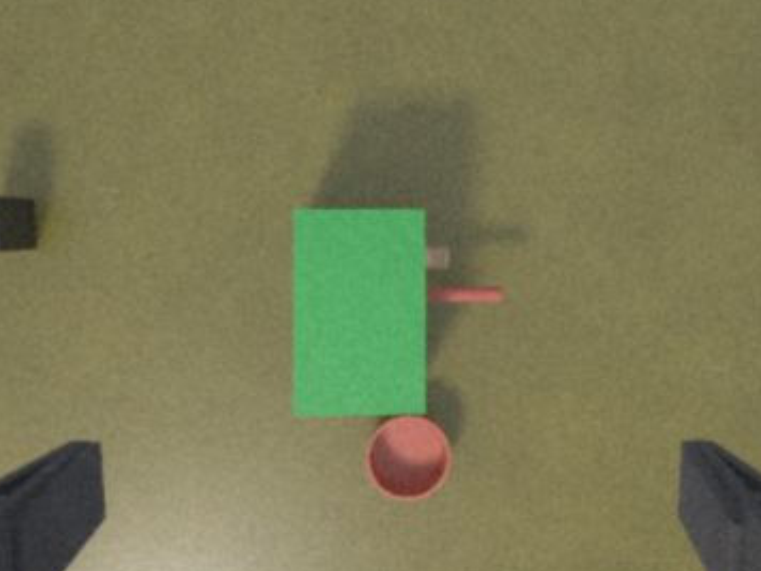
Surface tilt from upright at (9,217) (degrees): 0
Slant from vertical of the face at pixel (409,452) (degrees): 90
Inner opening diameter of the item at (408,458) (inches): 2
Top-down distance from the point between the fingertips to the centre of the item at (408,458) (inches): 4
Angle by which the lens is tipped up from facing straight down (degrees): 4
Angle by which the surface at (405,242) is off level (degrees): 0
